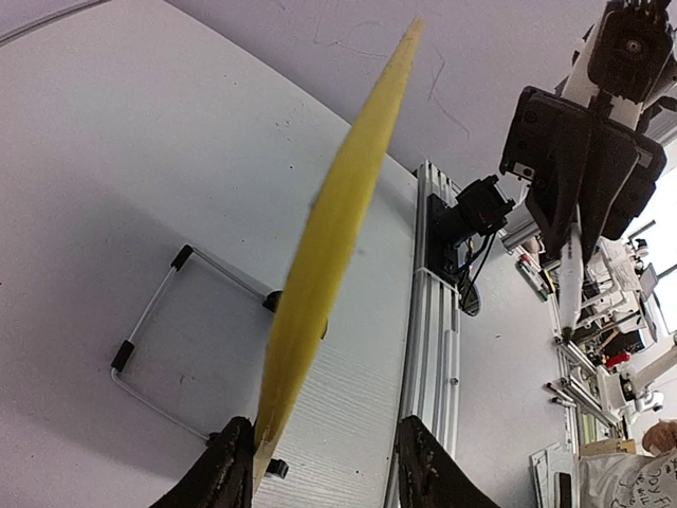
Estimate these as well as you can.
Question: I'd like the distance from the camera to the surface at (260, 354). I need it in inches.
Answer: ~13.4 inches

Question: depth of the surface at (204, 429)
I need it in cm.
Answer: ~26.9 centimeters

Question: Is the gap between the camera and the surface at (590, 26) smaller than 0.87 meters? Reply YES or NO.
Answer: YES

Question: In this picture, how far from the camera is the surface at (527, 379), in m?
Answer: ~0.603 meters

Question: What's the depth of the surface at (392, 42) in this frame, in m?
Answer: ~0.582 meters

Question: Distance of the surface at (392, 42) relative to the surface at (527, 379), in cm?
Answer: ~69.1 centimeters

